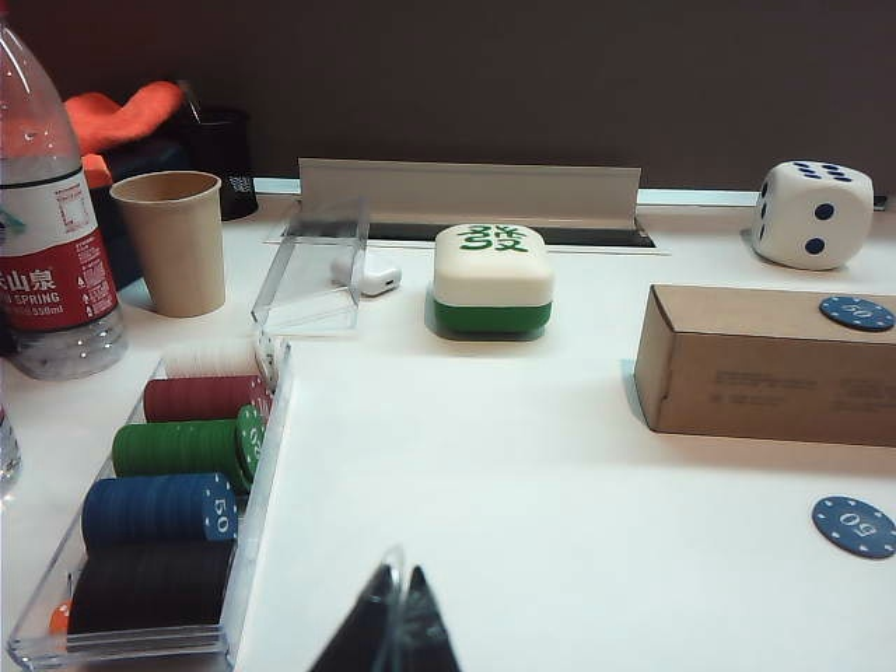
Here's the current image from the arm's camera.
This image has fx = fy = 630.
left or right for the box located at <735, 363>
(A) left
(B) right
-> B
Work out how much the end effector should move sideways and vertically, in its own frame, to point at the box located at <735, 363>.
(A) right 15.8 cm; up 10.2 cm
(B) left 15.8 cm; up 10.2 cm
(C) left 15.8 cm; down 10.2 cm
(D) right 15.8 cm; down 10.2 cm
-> D
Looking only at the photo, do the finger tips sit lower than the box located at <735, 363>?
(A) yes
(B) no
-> A
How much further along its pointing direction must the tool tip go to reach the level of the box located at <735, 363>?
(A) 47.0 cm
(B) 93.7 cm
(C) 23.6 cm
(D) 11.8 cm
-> C
